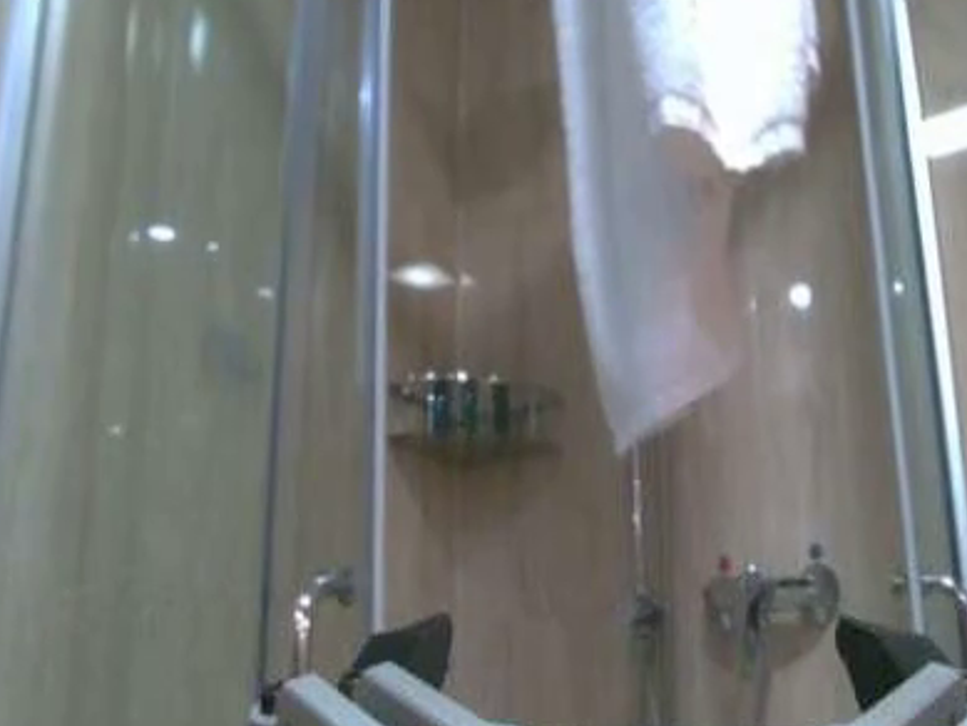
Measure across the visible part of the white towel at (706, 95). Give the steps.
True span ≈ 17.7 cm
Edges: (563, 108), (808, 86)
Span in the image = √((808 - 563)² + (108 - 86)²) = 246 px
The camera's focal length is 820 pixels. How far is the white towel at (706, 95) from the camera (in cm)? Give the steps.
Depth = focal length · true span / span in the image = 820 · 17.7 / 246 = 59.0 cm
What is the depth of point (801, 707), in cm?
117.1
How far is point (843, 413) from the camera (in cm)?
122.7
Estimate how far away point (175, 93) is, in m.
0.846
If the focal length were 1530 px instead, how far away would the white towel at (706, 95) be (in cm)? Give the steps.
Depth = focal length · true span / span in the image = 1530 · 17.7 / 246 = 110.1 cm
